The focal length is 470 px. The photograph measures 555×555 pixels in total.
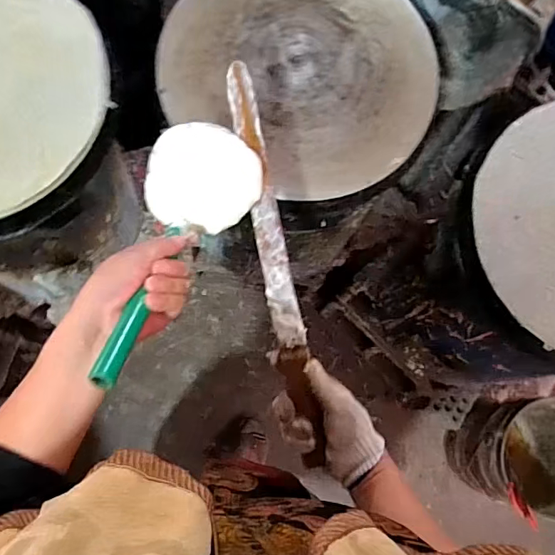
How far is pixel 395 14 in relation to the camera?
759mm

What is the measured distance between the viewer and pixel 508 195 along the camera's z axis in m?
0.681

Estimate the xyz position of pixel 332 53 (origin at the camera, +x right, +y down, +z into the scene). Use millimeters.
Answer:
(69, -293, 711)

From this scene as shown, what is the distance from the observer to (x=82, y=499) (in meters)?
0.235

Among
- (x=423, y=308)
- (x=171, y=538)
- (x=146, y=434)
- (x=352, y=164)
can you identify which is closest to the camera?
(x=171, y=538)

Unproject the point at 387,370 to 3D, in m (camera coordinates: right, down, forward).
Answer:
(0.312, 0.279, 1.376)

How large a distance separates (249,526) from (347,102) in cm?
57.4

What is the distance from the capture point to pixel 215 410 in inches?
51.78

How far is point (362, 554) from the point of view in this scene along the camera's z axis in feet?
0.694

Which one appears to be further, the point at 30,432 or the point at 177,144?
the point at 177,144

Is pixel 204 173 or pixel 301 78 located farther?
pixel 301 78

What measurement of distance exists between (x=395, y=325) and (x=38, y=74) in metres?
0.736

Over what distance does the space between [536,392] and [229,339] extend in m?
0.768

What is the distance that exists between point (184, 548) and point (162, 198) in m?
0.364

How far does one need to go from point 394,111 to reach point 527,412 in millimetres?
958

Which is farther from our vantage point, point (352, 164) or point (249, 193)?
point (352, 164)

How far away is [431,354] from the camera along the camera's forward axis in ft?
2.896

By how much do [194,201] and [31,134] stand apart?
0.298 meters

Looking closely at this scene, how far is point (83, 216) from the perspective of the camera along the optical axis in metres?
0.786

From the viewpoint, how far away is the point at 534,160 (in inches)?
27.37

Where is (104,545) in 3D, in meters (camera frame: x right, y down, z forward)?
(-0.088, 0.136, 0.216)

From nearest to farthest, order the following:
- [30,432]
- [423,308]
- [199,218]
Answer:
1. [30,432]
2. [199,218]
3. [423,308]

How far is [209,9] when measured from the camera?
734mm
